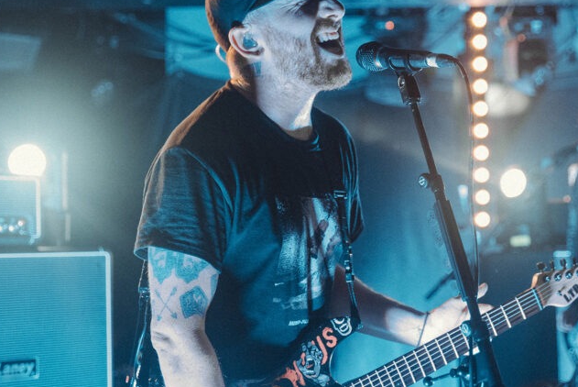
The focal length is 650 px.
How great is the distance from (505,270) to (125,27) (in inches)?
87.0

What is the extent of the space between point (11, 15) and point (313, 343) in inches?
88.3

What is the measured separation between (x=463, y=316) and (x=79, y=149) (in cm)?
192

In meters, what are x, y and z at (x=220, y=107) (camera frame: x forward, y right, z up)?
(2.18, -0.23, 0.29)

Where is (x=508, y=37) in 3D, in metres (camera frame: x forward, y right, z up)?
(3.50, 1.20, 0.85)

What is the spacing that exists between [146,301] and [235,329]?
1.11 ft

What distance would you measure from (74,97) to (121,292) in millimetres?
984

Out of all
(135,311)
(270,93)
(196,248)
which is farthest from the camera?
(135,311)

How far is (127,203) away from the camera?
2.96 meters

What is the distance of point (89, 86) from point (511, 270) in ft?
7.32

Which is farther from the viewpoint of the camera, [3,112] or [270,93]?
[3,112]

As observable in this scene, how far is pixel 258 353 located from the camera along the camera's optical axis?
206 cm

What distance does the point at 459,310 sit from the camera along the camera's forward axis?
2273mm

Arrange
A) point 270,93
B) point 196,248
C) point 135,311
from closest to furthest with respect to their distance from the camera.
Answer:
point 196,248 < point 270,93 < point 135,311

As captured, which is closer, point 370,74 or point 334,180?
point 334,180

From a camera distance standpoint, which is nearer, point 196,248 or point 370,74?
point 196,248

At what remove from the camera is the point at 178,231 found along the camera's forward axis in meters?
1.87

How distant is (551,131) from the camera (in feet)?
12.3

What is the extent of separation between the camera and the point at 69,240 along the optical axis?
112 inches

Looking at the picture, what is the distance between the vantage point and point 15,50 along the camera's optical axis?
10.2 feet

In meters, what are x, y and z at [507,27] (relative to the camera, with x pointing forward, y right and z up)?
(3.41, 1.16, 0.89)

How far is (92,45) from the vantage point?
3227 millimetres

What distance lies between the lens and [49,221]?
2.76 meters
